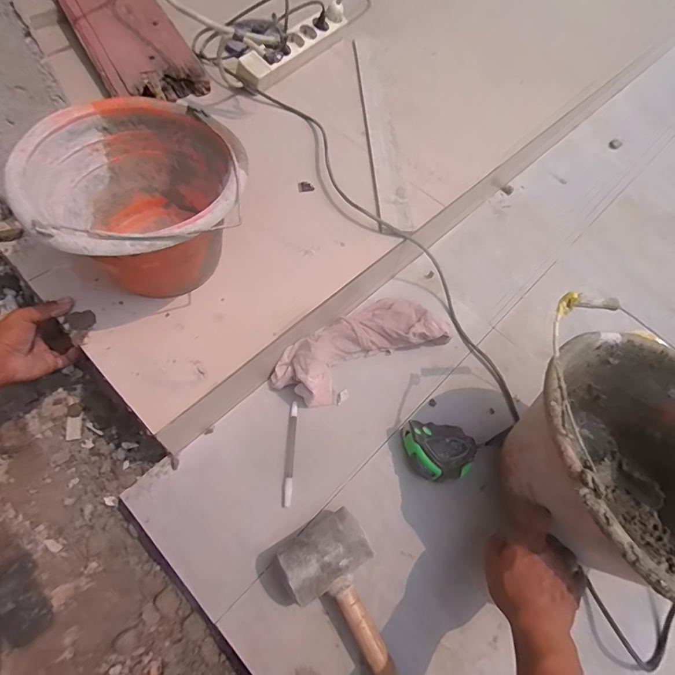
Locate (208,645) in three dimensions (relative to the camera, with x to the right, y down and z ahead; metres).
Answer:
(-0.161, 0.384, 0.508)

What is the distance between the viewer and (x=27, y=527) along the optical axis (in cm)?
55.1

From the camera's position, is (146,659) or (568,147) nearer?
(146,659)

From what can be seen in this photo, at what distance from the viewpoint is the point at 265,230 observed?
2.123ft

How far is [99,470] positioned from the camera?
0.59m

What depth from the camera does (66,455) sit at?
0.60 meters

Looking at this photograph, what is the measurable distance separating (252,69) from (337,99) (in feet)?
0.56

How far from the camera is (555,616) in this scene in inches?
15.06

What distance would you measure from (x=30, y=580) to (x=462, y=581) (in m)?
0.56

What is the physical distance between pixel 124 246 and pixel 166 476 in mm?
311

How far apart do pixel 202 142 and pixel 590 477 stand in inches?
22.89

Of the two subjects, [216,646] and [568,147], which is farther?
[568,147]

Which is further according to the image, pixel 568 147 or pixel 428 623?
pixel 568 147

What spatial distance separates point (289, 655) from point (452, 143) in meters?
0.83

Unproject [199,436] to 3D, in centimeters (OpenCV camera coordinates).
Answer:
(-19.5, 14.0, 57.4)

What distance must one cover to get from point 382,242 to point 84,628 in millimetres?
665

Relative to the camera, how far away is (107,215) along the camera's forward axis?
0.58m

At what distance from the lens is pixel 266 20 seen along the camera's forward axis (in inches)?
34.48

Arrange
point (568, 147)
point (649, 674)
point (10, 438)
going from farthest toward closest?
point (568, 147)
point (10, 438)
point (649, 674)

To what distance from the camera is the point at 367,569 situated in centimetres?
51.8

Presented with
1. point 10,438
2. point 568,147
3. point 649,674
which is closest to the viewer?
point 649,674

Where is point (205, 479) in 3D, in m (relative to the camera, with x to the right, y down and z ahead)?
(-0.180, 0.194, 0.556)

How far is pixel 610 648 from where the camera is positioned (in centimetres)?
49.8
